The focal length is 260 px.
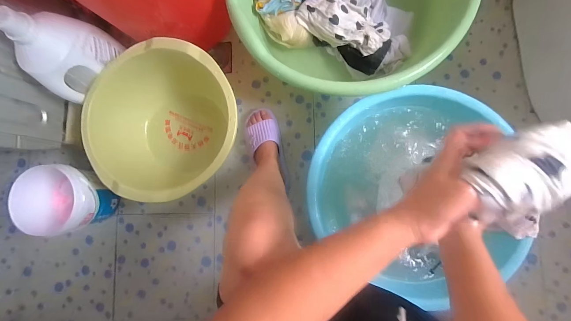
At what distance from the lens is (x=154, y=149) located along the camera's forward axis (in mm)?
778

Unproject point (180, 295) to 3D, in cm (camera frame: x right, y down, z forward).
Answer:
(-31.2, 40.2, 77.2)

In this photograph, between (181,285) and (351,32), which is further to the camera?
(181,285)

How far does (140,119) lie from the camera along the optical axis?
76.9 centimetres

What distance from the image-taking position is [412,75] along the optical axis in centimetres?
56.9

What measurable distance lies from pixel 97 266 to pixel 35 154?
0.428m

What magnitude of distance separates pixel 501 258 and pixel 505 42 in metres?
0.619

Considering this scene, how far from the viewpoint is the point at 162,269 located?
77.6cm

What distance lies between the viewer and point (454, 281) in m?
0.347

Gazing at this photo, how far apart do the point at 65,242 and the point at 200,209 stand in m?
0.442

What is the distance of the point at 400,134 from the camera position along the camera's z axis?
24.49 inches

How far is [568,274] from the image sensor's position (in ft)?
2.272

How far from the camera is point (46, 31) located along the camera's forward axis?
54.6 cm

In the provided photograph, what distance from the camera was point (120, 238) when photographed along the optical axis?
798mm

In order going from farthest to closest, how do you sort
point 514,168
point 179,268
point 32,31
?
point 179,268 → point 32,31 → point 514,168

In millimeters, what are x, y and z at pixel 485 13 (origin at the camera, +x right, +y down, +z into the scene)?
(584, -430, 757)

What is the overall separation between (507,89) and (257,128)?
72.3cm

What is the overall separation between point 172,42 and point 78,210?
0.487 meters

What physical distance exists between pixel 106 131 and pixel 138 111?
109 millimetres

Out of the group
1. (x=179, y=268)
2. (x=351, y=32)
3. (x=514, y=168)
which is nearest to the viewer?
(x=514, y=168)

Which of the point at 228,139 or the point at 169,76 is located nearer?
the point at 228,139

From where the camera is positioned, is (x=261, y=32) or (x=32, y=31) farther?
(x=261, y=32)

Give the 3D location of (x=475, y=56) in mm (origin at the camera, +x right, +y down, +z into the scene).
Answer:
(553, -304, 754)
